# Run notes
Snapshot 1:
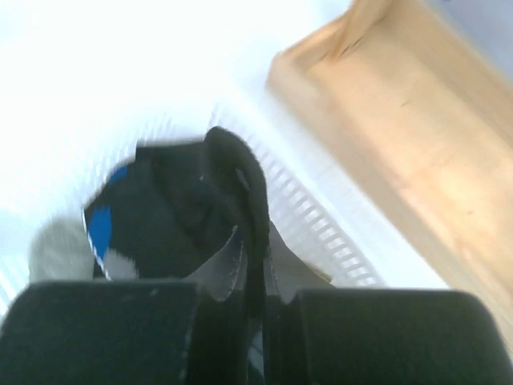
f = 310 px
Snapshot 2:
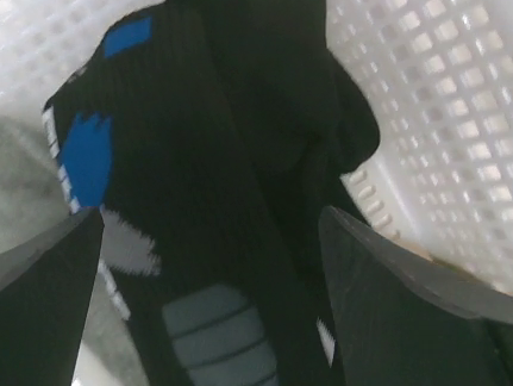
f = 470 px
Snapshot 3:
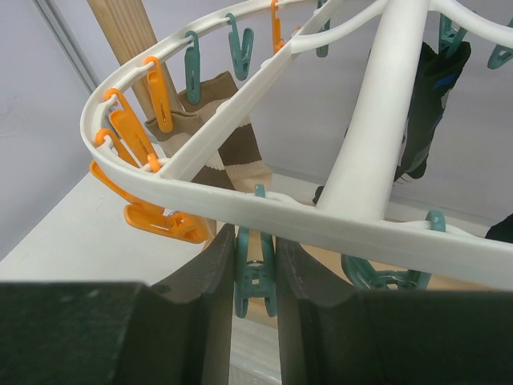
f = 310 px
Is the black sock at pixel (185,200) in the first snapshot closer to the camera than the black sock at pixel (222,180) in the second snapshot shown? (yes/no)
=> no
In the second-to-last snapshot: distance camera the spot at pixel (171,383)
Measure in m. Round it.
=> about 0.20 m
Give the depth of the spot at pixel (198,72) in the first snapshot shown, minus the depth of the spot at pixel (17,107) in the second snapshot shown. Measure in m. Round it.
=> 0.20 m
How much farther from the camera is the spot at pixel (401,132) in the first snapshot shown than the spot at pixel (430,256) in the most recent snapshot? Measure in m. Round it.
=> 0.32 m
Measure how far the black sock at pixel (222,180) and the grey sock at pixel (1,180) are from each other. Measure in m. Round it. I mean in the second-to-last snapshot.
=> about 0.10 m
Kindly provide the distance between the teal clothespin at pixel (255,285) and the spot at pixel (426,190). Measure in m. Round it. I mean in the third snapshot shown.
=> about 0.63 m
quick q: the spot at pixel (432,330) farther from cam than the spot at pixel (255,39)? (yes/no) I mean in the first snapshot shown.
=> no
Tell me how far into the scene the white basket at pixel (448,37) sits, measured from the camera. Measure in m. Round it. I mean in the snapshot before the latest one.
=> about 0.19 m
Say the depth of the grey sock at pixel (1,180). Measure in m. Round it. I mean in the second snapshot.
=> about 0.20 m
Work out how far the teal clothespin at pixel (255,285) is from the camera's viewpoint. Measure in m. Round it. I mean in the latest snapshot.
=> about 0.12 m
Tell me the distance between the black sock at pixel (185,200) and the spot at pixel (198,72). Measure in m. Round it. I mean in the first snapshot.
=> about 0.19 m
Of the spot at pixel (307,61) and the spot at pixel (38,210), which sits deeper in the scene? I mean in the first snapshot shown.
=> the spot at pixel (307,61)
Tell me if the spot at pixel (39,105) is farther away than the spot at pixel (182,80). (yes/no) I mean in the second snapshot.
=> yes
